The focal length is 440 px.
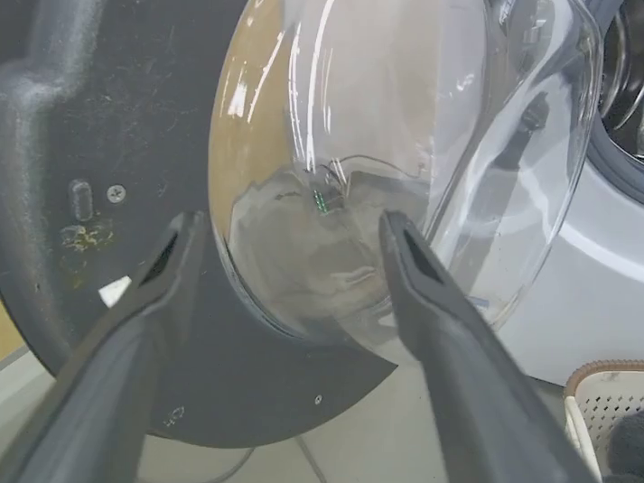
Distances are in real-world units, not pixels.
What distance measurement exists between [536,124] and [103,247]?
0.250 meters

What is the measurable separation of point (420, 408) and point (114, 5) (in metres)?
0.672

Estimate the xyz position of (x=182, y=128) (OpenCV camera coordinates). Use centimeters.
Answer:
(-6.5, -5.2, 20.0)

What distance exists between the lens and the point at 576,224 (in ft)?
1.771

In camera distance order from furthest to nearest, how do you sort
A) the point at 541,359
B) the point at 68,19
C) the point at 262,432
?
1. the point at 541,359
2. the point at 262,432
3. the point at 68,19

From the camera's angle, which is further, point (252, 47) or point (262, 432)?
point (262, 432)

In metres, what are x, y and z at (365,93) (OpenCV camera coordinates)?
(0.020, -0.071, 0.209)

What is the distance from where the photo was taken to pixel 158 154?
19.6 centimetres

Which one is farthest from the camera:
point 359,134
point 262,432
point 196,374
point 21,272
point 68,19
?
point 262,432

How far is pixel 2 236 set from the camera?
0.560ft

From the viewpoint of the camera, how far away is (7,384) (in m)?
0.746

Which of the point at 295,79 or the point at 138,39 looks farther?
the point at 295,79

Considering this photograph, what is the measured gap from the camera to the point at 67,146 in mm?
169

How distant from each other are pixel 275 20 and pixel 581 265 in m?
0.502

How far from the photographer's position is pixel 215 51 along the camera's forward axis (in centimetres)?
19.6

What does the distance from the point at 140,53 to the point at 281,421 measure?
0.846 feet

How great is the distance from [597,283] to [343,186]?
47.2 cm

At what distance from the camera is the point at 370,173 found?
0.218 m

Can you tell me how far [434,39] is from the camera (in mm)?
216

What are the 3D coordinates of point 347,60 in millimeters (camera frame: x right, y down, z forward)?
(11, -85, 202)

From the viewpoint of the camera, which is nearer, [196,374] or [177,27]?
[177,27]

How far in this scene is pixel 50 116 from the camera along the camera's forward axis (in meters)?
0.160

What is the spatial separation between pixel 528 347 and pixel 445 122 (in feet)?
1.723
